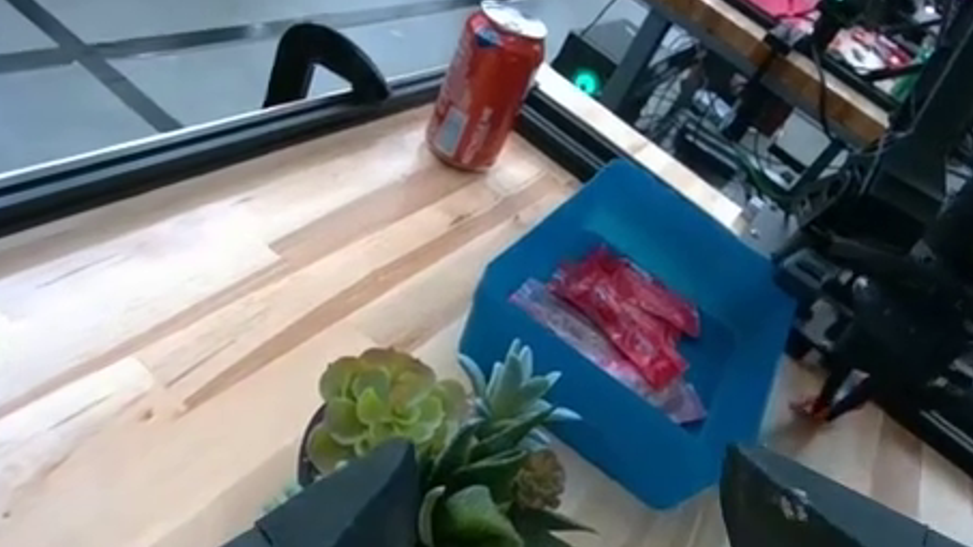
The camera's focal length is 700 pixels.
the red soda can grasp width (centimetres) = 6.2
max dimension of the red soda can (centimetres) = 12.8
the red soda can at 501,48 to the blue bin at 626,211 dist (centimetres) = 16.5
